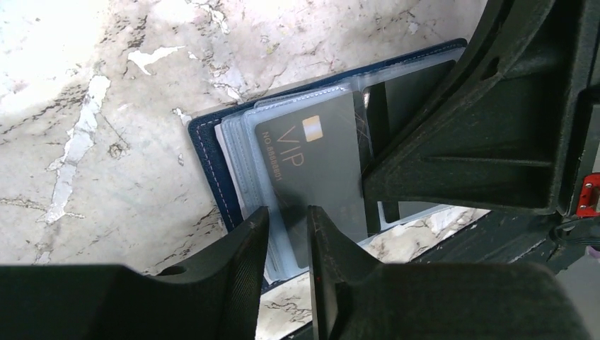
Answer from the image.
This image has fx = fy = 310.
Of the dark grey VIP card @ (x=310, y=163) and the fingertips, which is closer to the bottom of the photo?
the fingertips
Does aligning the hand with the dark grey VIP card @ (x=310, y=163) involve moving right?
yes
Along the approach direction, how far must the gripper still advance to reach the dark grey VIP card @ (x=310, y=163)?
0.7 in
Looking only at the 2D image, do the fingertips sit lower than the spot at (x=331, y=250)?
no
